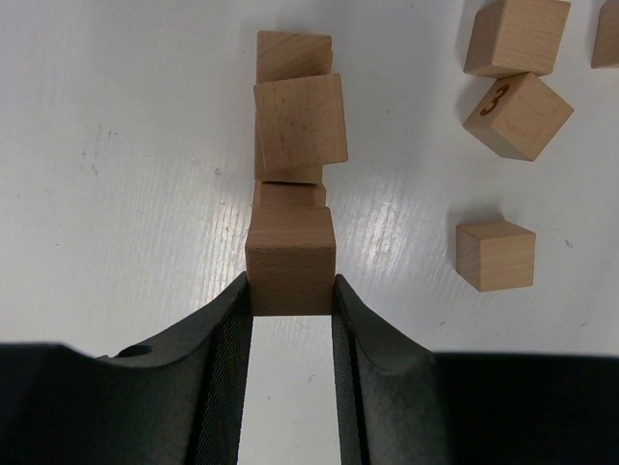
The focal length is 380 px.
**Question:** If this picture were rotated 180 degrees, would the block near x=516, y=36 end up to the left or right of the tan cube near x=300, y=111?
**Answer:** left

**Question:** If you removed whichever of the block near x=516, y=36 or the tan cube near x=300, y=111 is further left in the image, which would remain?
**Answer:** the block

